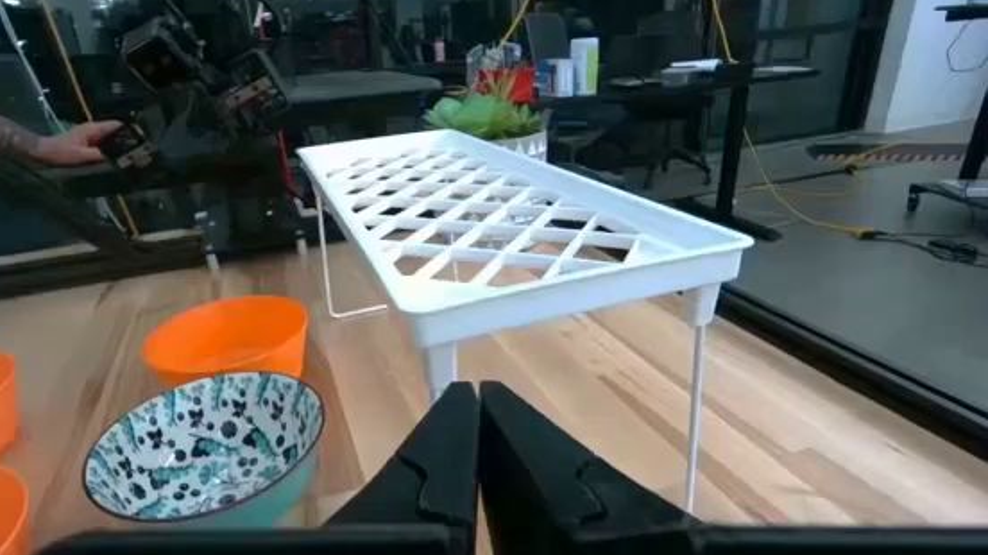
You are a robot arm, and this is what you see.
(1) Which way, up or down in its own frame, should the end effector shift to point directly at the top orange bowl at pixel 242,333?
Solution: Go down.
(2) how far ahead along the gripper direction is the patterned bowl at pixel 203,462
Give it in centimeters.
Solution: It's 19.0 cm.
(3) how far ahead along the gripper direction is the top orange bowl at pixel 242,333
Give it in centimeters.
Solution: It's 34.8 cm.
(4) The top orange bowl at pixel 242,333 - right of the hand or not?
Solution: No
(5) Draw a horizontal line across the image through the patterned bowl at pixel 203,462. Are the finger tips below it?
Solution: No.
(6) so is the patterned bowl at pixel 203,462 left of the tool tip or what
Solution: Yes
